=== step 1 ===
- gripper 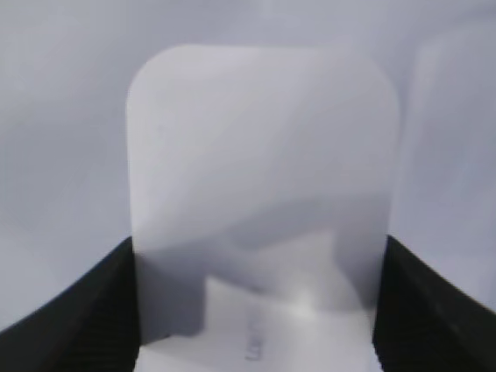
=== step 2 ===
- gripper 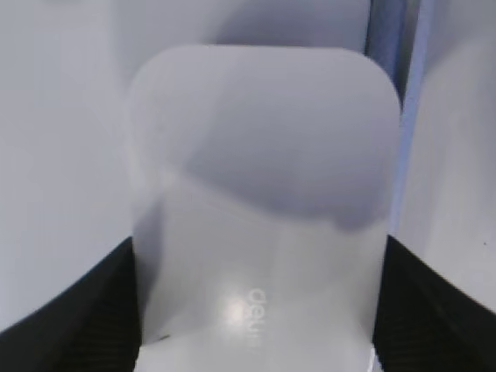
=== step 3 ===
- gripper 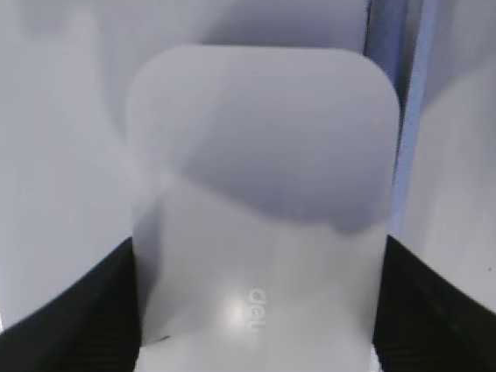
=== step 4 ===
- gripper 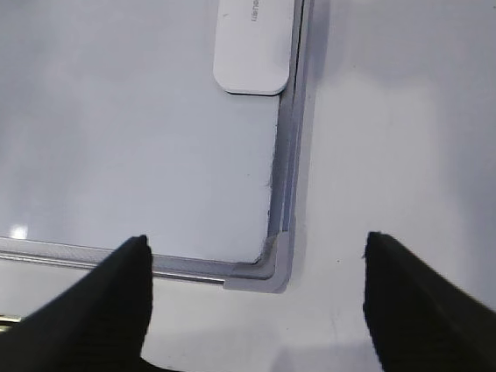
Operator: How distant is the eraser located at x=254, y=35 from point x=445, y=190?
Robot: The eraser located at x=254, y=35 lies at a distance from point x=445, y=190 of about 198 mm.
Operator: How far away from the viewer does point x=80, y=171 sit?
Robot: The estimated depth of point x=80, y=171 from the camera is 369 mm.
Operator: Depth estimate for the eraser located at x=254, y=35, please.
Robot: The camera is separated from the eraser located at x=254, y=35 by 339 mm.
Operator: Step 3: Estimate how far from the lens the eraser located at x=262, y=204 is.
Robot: The photo places the eraser located at x=262, y=204 at a depth of 99 mm.
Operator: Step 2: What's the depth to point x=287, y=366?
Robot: The depth of point x=287, y=366 is 114 mm.
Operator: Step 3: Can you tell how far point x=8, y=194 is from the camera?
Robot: The range from the camera to point x=8, y=194 is 144 mm.
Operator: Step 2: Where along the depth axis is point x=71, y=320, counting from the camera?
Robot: The scene depth at point x=71, y=320 is 79 mm.
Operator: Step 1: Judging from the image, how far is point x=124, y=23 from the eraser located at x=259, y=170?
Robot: The 3D distance between point x=124, y=23 and the eraser located at x=259, y=170 comes to 149 mm.
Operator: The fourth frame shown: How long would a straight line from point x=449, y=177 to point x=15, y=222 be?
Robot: Taking depth into account, point x=449, y=177 and point x=15, y=222 are 358 mm apart.
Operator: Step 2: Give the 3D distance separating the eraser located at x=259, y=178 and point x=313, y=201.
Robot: In the real scene, the eraser located at x=259, y=178 and point x=313, y=201 are separated by 14 mm, point to point.
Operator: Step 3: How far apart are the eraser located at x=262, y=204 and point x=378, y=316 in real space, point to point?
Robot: The distance separating the eraser located at x=262, y=204 and point x=378, y=316 is roughly 42 mm.
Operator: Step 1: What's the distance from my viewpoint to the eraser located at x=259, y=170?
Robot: The camera sees the eraser located at x=259, y=170 at a depth of 97 mm.
